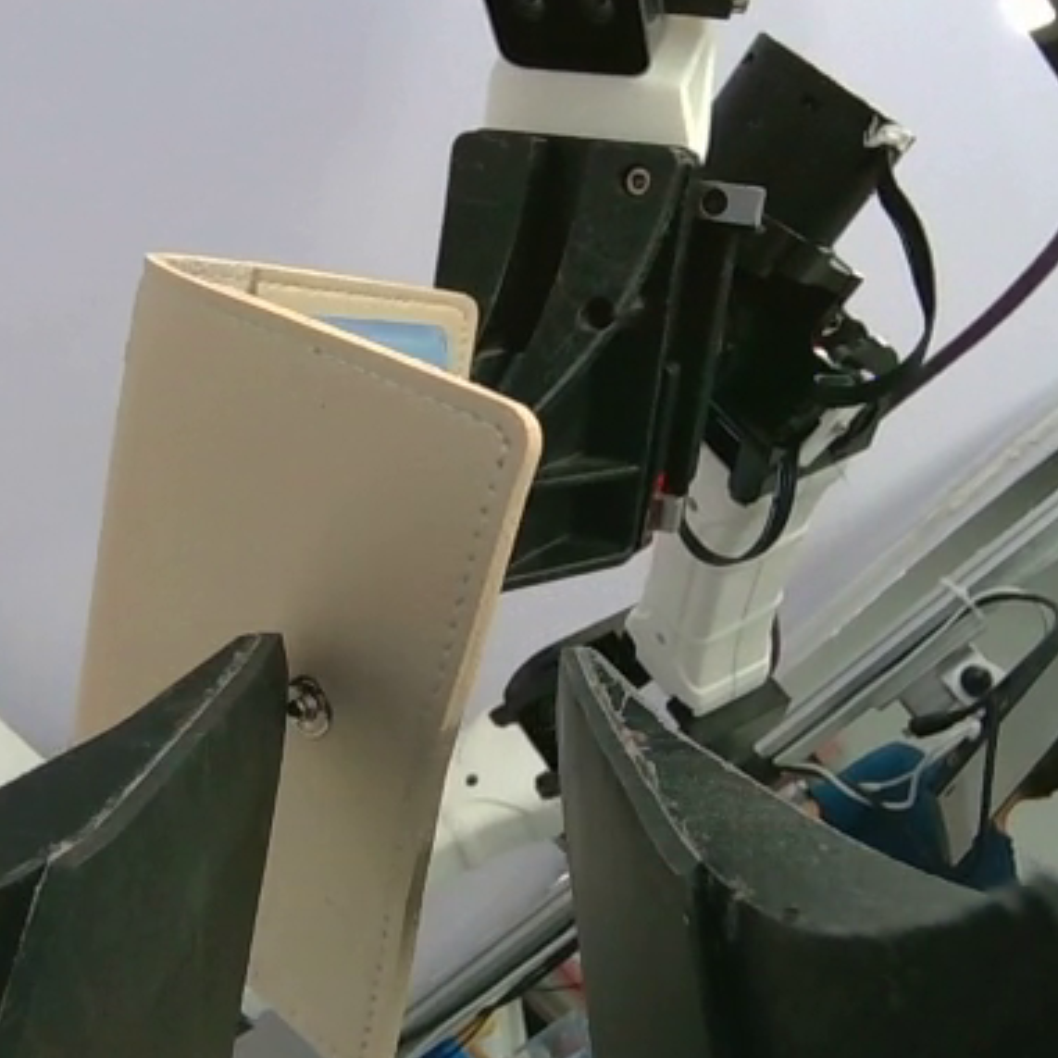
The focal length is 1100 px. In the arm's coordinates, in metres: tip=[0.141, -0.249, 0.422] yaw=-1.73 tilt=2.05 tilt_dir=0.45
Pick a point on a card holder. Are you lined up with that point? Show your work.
Card holder: pixel (320, 490)
Going straight down, the gripper lands at: (379, 699)
Gap right in the picture ≈ -0.027 m
Gap up in the picture ≈ 0.006 m
Picture right, in the arm's axes = (cos(yaw), sin(yaw)) = (cos(-1.73), sin(-1.73)) = (-0.159, -0.987)
Picture up, in the arm's axes = (-sin(yaw), cos(yaw)) = (0.987, -0.159)
Move = gap right × picture right + gap up × picture up = -0.027 × (-0.159, -0.987) + 0.006 × (0.987, -0.159) = (0.010, 0.026) m
Goal = tip + move = (0.141, -0.249) + (0.010, 0.026) = (0.151, -0.223) m
Distance to move = √(0.010² + 0.026²) = 0.028 m
Lined up (within 0.02 m)? 0.028 ≥ 0.02, so no
